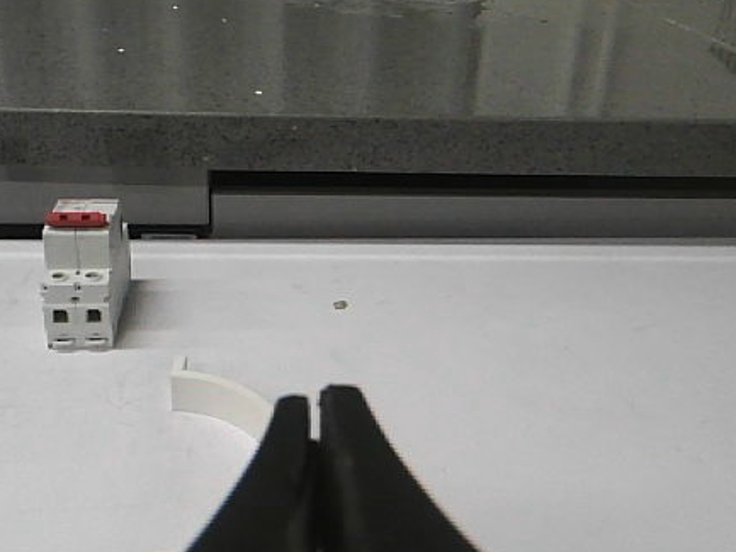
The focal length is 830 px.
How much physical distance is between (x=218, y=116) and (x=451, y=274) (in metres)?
0.185

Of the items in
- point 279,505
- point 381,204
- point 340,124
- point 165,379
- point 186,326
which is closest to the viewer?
point 279,505

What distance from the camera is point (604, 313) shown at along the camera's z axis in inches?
20.79

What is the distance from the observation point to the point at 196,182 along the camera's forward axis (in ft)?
1.857

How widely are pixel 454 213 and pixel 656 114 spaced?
0.486 feet

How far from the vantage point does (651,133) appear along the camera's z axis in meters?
0.560

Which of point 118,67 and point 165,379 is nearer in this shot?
point 165,379

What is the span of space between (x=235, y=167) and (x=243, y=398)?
0.643ft

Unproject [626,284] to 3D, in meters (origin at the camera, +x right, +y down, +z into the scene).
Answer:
(0.168, 0.005, 0.563)

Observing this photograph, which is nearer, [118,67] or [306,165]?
[306,165]

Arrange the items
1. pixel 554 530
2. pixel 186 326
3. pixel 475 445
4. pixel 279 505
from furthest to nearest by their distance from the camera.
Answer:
1. pixel 186 326
2. pixel 475 445
3. pixel 554 530
4. pixel 279 505

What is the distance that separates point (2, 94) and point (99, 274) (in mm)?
180

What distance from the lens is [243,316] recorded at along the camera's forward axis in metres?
0.498

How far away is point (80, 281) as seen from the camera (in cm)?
43.9

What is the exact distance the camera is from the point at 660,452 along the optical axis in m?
0.416

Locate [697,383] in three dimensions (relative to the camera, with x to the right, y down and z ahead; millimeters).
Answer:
(176, 57, 468)

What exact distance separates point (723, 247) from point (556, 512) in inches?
12.75

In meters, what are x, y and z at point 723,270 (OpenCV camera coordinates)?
(0.239, -0.004, 0.588)

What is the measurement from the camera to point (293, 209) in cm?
58.5

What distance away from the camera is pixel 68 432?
0.398 m

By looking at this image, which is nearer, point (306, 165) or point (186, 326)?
point (186, 326)

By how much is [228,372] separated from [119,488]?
96 mm

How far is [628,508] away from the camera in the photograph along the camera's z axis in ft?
1.250
